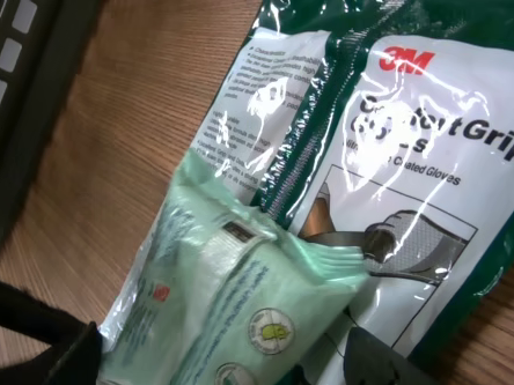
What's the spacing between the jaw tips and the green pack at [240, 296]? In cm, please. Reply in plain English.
Right now, the green pack at [240, 296] is 1.6 centimeters from the gripper tips.
